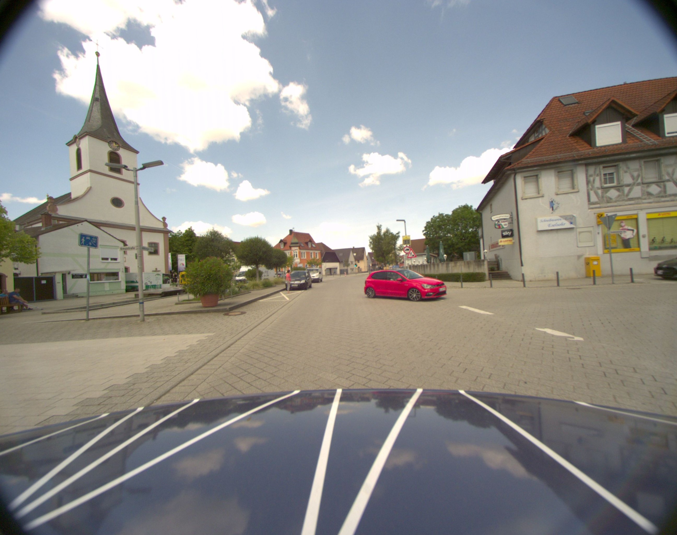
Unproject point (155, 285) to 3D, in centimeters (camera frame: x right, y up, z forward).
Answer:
(-2451, -201, 3165)

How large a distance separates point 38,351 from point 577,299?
645 inches

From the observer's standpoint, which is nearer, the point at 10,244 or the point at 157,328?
the point at 157,328

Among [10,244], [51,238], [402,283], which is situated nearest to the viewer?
[402,283]

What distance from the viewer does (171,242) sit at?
55.2 m

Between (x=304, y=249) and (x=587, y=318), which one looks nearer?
(x=587, y=318)

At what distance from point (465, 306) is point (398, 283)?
2.72m

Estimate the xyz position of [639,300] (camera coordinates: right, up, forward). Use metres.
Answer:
(10.31, -1.03, 8.18)

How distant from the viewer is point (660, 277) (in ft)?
38.8

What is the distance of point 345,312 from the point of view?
904cm

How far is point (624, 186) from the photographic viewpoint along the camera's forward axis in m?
14.4

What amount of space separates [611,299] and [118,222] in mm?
60128

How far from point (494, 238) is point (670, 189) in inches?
386

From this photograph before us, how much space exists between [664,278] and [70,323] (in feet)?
86.0

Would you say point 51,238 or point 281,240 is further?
point 281,240

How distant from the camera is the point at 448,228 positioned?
56757 millimetres

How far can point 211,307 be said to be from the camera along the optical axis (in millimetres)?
9664

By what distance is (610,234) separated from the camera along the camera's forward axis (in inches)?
465

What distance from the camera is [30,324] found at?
9.27m

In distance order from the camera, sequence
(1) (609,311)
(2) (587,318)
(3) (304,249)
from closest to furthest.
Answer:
(2) (587,318) → (1) (609,311) → (3) (304,249)

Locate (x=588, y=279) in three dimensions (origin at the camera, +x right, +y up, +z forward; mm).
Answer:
(15128, -578, 14448)

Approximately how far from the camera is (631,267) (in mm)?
14239

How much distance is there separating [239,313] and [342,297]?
19.2ft
